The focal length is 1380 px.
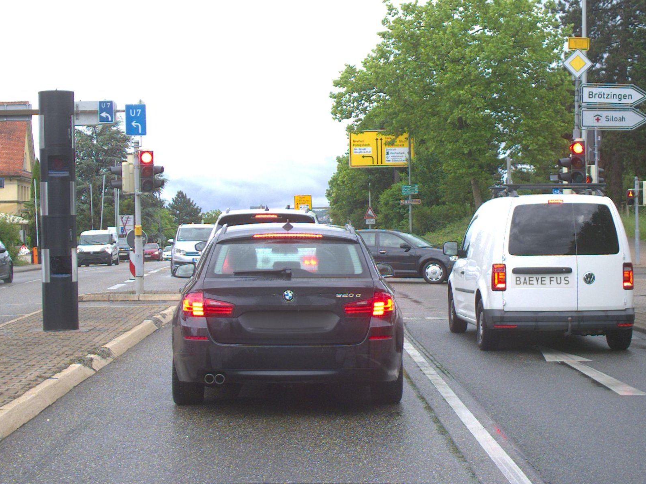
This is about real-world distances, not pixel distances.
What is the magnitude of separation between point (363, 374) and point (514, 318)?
5397 mm

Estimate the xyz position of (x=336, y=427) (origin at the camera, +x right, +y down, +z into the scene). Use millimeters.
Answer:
(99, 1376, 10317)

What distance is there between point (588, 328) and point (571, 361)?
0.40m

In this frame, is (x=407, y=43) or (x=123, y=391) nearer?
(x=123, y=391)

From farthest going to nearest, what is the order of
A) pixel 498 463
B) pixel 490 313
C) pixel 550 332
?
pixel 490 313
pixel 550 332
pixel 498 463

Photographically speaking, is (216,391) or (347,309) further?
(216,391)

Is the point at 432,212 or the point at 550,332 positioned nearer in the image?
the point at 550,332

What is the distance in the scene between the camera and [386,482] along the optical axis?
26.9 feet

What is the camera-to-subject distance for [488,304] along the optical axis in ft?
54.1

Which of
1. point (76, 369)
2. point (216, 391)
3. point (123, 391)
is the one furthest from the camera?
point (76, 369)

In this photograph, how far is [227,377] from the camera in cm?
1021

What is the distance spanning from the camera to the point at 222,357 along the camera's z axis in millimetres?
10184

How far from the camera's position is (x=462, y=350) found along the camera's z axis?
16551 mm

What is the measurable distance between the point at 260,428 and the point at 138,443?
3.23 feet

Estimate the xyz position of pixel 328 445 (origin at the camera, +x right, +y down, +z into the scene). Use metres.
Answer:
(0.04, 1.39, 9.53)

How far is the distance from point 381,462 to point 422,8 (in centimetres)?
5287

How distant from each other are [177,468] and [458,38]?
50.8m

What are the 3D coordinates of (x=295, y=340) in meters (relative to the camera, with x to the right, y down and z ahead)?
(-0.21, 0.72, 10.24)

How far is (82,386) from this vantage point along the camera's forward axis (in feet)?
40.4

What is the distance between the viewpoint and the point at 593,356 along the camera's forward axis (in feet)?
51.8

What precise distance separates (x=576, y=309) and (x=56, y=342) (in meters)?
6.00

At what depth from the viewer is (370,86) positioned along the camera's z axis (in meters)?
61.8

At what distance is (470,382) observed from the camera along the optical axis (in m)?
13.1
